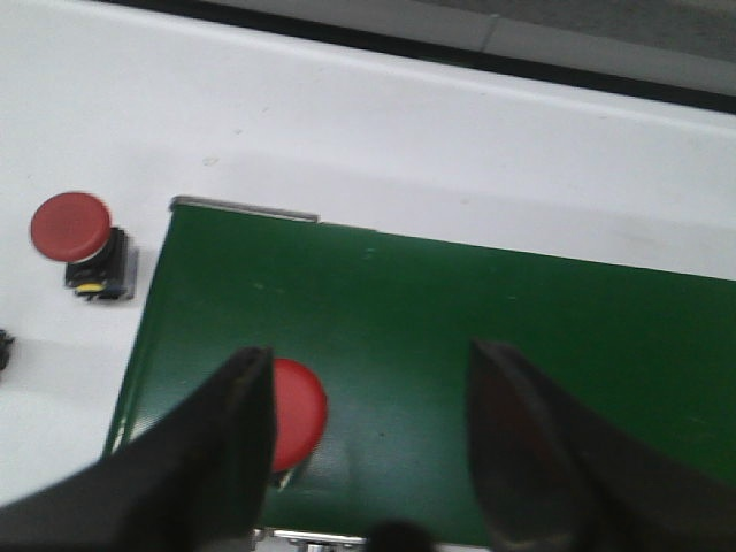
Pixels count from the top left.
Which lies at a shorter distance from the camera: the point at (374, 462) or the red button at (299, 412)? It looks like the red button at (299, 412) is nearer.
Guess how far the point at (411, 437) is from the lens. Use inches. I'd say 10.6 inches.
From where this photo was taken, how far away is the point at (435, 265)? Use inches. The camera is 11.9 inches from the point at (435, 265).
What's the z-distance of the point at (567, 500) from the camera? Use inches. Maybe 3.0 inches.
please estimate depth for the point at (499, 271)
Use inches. Looks like 12.0 inches.
